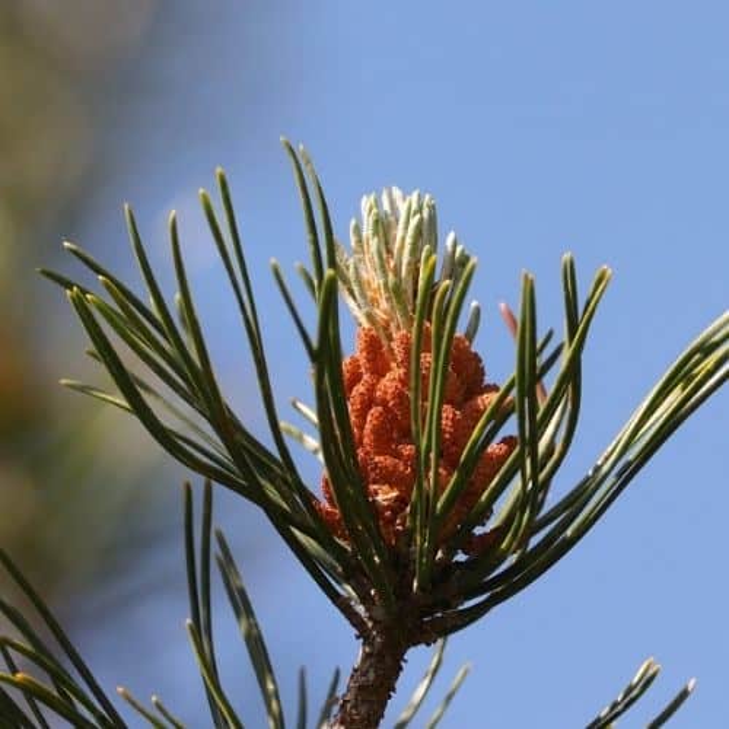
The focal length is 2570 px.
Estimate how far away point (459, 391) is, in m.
0.325
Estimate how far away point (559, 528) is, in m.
0.315
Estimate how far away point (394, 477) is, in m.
0.318
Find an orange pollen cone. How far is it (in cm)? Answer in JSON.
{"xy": [394, 429], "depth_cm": 32.0}
